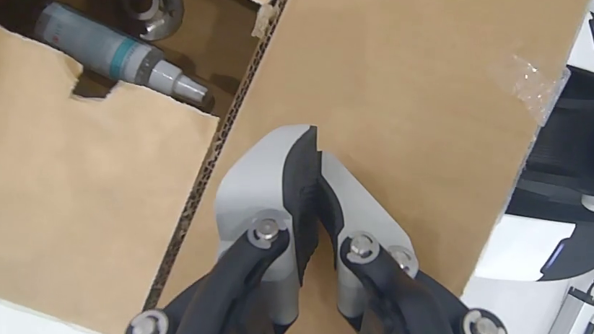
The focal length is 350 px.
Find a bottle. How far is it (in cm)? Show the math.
Pixel: (105, 50)
Edge pixels: (37, 19), (207, 97)
Size in the image = sqrt((207 - 37)^2 + (97 - 19)^2) = 187 px
Actual size: about 13.9 cm
Distance from the camera = focal length * actual size / size in the image = 350 * 13.9 / 187 = 26.0 cm
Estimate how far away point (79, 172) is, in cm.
15.5
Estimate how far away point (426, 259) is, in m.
0.12
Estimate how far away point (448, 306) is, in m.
0.08
